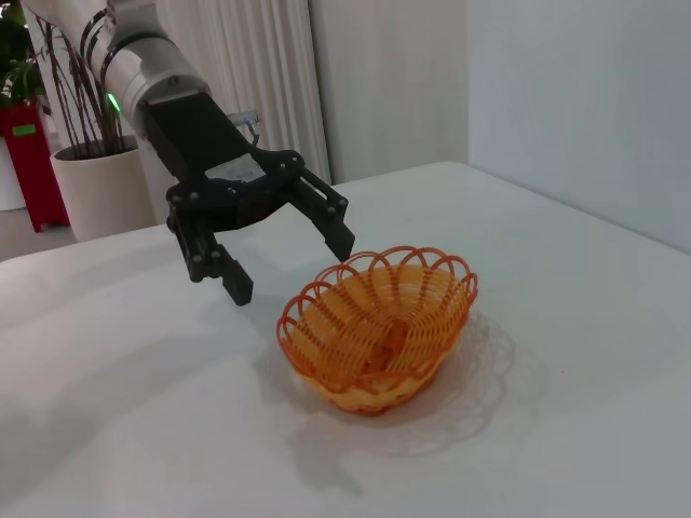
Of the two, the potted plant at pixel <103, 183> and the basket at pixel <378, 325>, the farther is the potted plant.
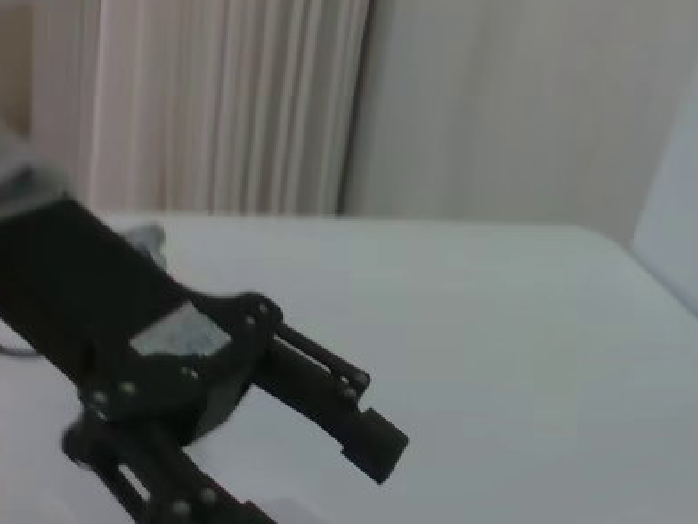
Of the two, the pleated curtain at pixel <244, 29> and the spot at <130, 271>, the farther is the pleated curtain at pixel <244, 29>.
